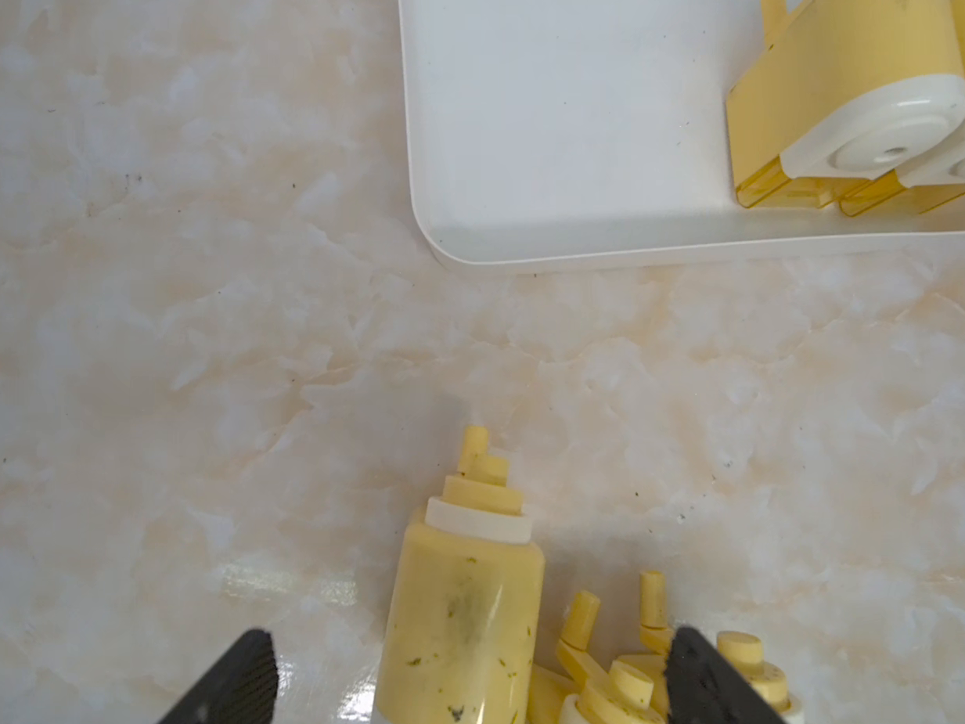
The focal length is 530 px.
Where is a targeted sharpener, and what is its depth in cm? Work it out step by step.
Position in the image: (454, 676)
Endpoints: (392, 596), (538, 617)
Size in the image = √((538 − 392)² + (617 − 596)²) = 148 px
Real size ≈ 4.4 cm
Depth = focal length × real size ÷ size in the image = 530 × 4.4 ÷ 148 = 15.8 cm
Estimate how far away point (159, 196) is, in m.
0.24
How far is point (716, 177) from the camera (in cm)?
26.5
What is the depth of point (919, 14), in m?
0.18
